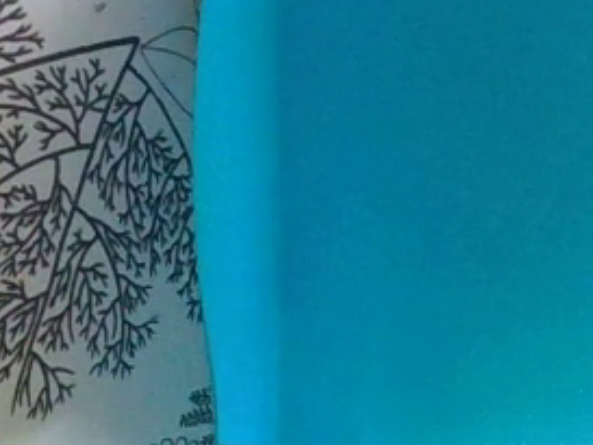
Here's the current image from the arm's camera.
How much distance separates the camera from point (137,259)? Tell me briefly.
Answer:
Measured from the camera, point (137,259) is 11.0 centimetres away.
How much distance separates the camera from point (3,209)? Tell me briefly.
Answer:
Measured from the camera, point (3,209) is 9.5 centimetres away.
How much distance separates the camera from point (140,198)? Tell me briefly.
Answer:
Measured from the camera, point (140,198) is 10.8 centimetres away.
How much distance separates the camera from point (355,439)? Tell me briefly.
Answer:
Measured from the camera, point (355,439) is 12.1 centimetres away.
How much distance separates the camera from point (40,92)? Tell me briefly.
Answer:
Measured from the camera, point (40,92) is 9.6 centimetres away.
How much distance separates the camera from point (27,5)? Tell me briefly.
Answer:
Measured from the camera, point (27,5) is 9.3 centimetres away.
